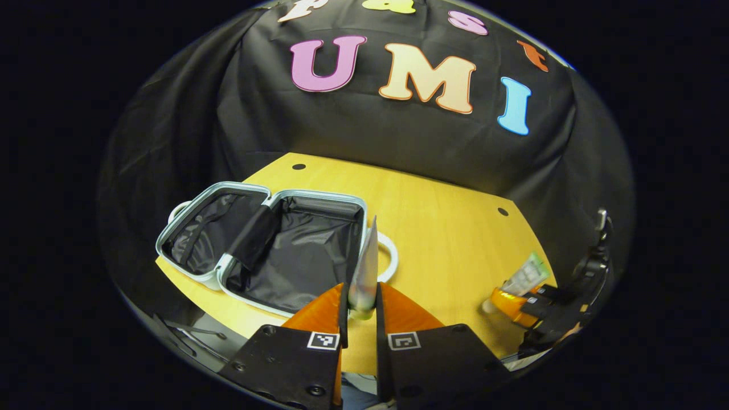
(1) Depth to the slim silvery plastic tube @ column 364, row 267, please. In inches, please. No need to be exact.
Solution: 5 in
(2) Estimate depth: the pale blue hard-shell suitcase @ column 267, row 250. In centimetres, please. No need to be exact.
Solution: 34 cm
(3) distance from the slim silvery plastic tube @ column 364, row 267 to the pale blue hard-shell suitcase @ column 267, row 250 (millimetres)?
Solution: 307 mm
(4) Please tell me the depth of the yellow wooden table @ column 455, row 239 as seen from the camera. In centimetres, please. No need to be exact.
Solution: 42 cm
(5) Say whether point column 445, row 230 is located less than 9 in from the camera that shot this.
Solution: No
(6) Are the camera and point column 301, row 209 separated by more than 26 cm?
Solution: Yes
